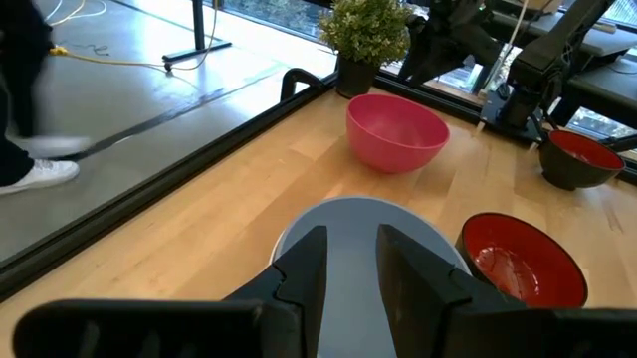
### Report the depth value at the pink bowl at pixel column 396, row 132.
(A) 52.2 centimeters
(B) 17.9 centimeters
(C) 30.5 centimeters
(A) 52.2 centimeters

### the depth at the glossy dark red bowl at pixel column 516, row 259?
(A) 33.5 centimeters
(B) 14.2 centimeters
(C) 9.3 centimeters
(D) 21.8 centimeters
(A) 33.5 centimeters

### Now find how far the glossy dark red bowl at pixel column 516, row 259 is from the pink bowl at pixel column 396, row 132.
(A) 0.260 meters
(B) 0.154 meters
(A) 0.260 meters

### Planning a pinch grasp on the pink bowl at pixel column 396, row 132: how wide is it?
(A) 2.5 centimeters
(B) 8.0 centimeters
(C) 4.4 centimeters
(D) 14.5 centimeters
(D) 14.5 centimeters

